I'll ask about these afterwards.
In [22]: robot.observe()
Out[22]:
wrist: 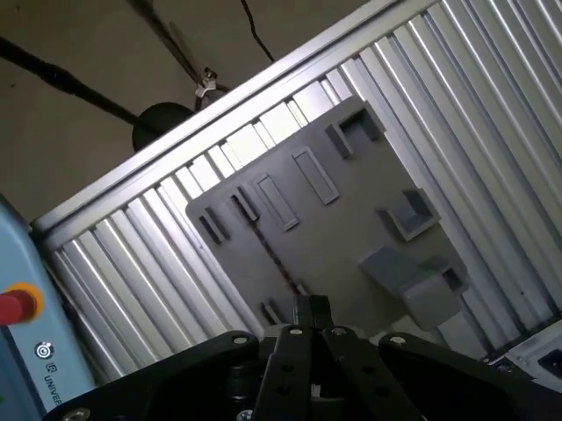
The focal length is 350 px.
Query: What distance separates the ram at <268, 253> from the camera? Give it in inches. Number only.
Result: 13.6
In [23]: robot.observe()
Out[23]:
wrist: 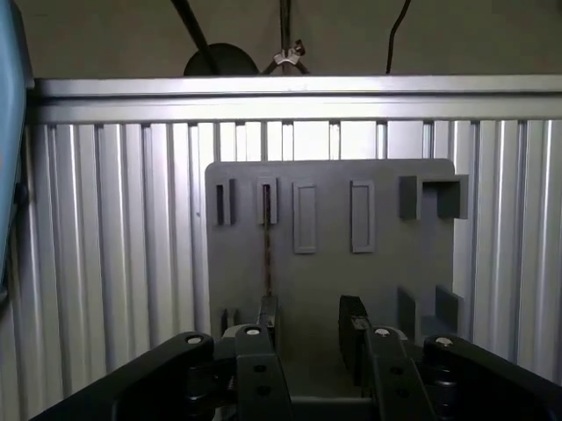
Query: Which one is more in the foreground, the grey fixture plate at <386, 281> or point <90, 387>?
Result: point <90, 387>
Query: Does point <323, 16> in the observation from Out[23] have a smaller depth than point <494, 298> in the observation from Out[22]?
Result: no
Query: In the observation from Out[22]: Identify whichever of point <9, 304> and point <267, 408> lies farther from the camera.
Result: point <9, 304>
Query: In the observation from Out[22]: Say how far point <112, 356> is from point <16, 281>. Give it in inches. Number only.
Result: 4.7
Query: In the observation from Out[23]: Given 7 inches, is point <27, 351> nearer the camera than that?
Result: no
